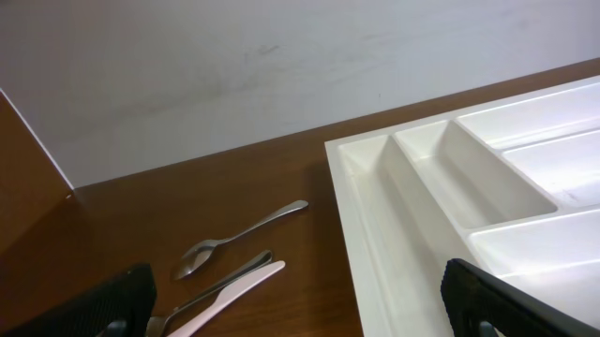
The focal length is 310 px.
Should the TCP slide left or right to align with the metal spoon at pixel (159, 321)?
left

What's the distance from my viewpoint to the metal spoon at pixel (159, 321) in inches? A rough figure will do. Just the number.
12

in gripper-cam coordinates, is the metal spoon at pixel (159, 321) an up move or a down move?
down

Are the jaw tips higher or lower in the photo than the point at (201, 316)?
higher

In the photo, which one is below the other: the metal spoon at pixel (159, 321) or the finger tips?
the metal spoon at pixel (159, 321)

